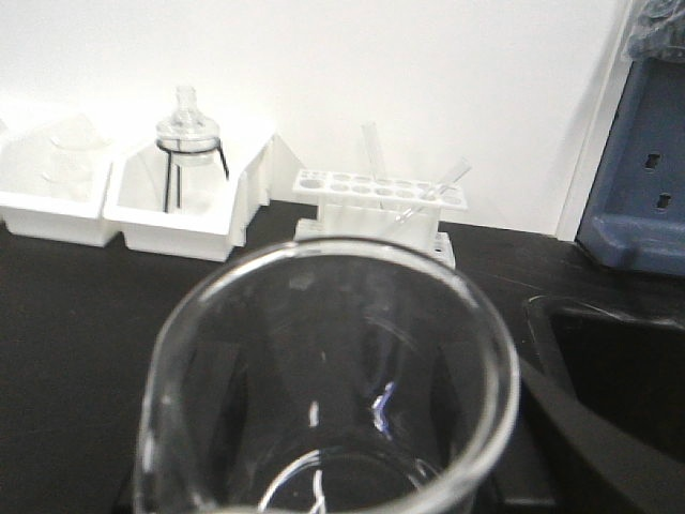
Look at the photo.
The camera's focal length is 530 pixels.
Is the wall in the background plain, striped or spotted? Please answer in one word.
Plain
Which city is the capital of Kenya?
The capital of Kenya is Nairobi.
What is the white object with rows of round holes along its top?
It is a test tube rack.
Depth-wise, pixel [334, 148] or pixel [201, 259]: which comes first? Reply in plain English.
Pixel [201, 259], it seems.
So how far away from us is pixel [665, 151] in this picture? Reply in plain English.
28.6 in from the camera.
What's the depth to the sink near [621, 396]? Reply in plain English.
Estimated at 27.0 in.
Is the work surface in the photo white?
No, the work surface is black.
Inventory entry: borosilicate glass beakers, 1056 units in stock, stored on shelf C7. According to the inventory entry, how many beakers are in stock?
1056 units
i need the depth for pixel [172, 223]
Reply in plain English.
It's about 25.2 in away.
